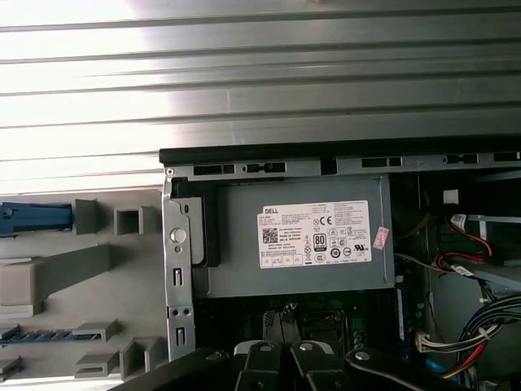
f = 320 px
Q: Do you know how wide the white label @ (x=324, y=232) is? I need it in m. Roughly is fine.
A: 0.04
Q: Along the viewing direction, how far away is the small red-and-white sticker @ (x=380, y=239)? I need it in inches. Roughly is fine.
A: 9
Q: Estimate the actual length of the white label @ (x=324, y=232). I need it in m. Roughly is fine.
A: 0.08
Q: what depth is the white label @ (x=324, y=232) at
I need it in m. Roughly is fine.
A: 0.22
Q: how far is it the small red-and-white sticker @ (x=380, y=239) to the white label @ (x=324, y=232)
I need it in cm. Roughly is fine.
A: 4
